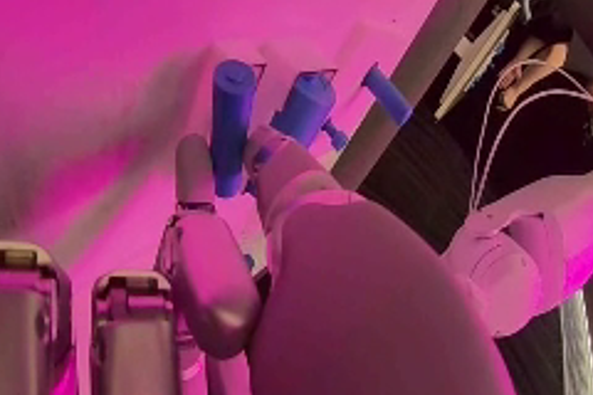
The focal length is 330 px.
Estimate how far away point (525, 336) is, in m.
1.69
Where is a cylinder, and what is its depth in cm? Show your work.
Location: (310, 102)
Edges: (289, 95), (327, 119)
Apparent size = sqrt((327 - 289)**2 + (119 - 95)**2) = 45 px
True size ~ 2.1 cm
Depth = focal length * true size / apparent size = 330 * 2.1 / 45 = 15.4 cm
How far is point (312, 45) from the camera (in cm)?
15.8
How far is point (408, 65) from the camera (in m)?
0.36
